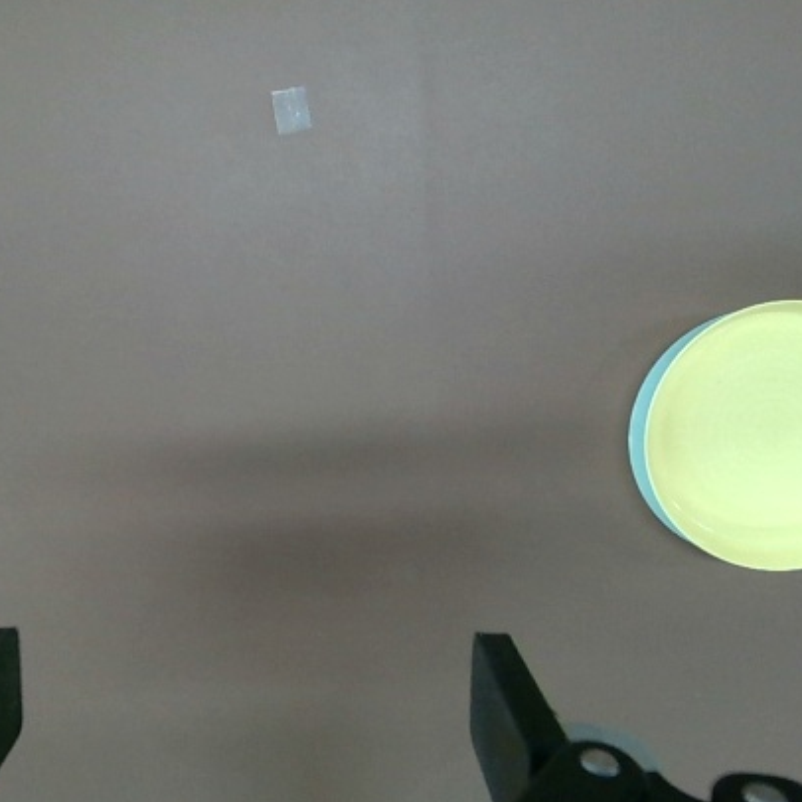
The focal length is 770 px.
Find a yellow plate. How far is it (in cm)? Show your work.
Position in the image: (785, 429)
Edges: (784, 301), (784, 569)
Size in the image = 569 − 301 = 268 px
Physical size ≈ 19.0 cm
Depth = focal length × physical size ÷ size in the image = 770 × 19.0 ÷ 268 = 54.6 cm
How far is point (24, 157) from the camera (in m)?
0.545
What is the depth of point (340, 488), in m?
0.568
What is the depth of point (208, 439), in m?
0.569
